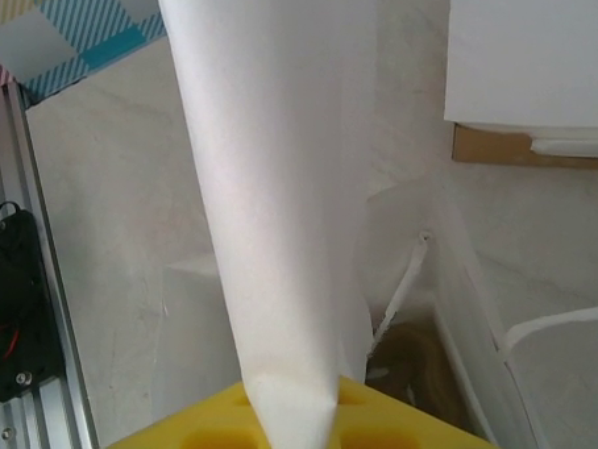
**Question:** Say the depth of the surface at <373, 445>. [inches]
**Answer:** Approx. 2.8 in.

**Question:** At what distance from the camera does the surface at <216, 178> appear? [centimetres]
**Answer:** Approx. 6.2 cm.

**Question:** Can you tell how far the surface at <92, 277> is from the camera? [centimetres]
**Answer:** Approx. 52.6 cm.

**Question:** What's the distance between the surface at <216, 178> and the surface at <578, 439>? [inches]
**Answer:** Approx. 16.4 in.

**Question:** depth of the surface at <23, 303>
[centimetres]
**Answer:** Approx. 50.0 cm.

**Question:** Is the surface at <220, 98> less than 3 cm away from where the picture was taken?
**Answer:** No.

